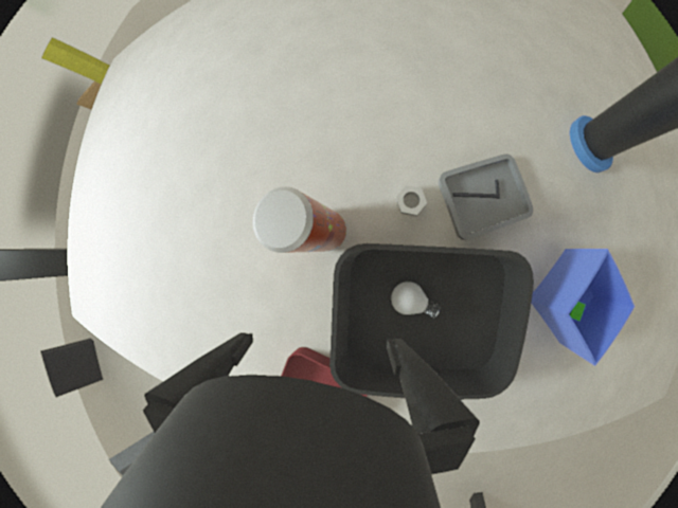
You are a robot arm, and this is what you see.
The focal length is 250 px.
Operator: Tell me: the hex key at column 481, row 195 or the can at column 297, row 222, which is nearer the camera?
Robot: can
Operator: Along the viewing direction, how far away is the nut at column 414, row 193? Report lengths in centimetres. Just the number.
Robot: 28.0
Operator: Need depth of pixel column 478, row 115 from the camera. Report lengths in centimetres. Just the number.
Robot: 26.7
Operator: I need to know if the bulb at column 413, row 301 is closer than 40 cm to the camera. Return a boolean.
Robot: True
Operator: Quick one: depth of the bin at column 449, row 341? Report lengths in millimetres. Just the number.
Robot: 281
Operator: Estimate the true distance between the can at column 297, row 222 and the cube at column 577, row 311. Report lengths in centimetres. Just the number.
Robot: 35.9
